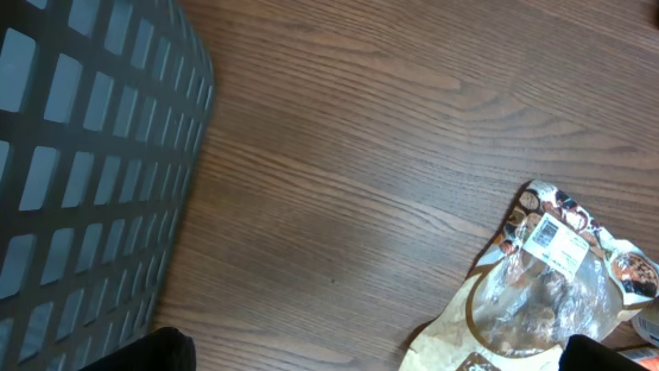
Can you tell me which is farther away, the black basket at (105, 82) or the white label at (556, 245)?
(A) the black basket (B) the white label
B
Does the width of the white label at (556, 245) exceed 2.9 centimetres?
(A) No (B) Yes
B
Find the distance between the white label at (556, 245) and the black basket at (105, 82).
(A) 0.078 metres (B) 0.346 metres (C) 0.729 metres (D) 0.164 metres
B
